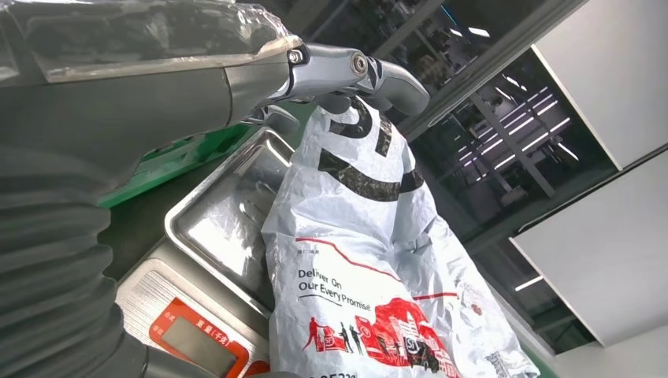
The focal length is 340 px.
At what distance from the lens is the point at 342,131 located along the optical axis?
13.58 inches

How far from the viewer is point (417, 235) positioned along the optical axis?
1.360 ft
